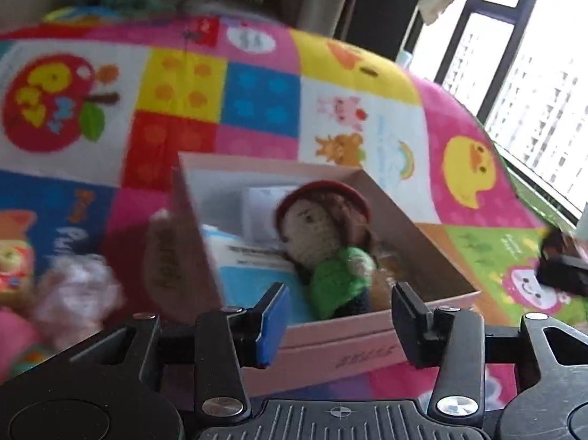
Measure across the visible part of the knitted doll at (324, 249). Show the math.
Physical size: about 6.4 cm
Edges: (286, 254), (371, 243)
Apparent size = sqrt((371 - 286)^2 + (254 - 243)^2) = 86 px
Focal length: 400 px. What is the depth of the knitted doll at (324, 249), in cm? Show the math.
Distance from the camera = focal length * physical size / apparent size = 400 * 6.4 / 86 = 29.8 cm
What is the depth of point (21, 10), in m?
0.74
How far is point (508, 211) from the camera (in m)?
0.61
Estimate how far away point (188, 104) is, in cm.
42.7
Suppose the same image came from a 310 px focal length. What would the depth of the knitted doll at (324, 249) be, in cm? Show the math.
Distance from the camera = focal length * physical size / apparent size = 310 * 6.4 / 86 = 23.1 cm
